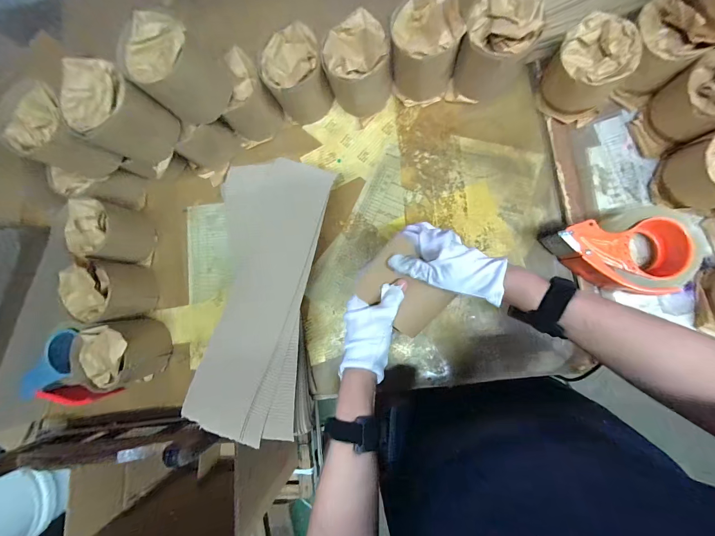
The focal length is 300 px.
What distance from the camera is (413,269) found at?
0.37 m

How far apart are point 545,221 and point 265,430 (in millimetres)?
517

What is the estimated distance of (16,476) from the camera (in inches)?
39.47

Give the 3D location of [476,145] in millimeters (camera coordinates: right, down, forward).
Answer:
(189, -194, 477)

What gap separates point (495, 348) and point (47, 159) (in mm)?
703

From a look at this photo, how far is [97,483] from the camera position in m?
0.66

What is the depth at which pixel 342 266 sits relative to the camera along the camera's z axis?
50.6 centimetres

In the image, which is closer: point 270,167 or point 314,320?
point 270,167

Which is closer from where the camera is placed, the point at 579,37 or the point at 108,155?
the point at 579,37

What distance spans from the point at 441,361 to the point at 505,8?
50.9 cm

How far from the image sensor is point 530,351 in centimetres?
45.5

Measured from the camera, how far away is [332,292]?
0.51 metres

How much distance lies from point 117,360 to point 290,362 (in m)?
0.27

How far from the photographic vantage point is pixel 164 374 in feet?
2.55

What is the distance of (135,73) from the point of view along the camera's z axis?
1.263 feet

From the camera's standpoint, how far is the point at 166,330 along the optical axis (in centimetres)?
55.0

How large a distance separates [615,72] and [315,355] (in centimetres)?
58.4

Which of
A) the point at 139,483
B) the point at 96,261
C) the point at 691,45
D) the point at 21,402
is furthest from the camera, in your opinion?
the point at 139,483

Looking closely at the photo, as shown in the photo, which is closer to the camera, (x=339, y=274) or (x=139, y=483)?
(x=339, y=274)

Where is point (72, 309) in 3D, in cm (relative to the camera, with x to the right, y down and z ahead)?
(-46.5, 6.8, 49.2)

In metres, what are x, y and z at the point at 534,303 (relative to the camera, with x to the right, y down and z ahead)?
(0.188, 0.037, 0.318)

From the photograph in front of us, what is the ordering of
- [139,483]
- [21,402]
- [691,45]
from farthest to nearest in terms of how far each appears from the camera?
[139,483], [21,402], [691,45]

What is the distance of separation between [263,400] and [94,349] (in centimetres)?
28.9
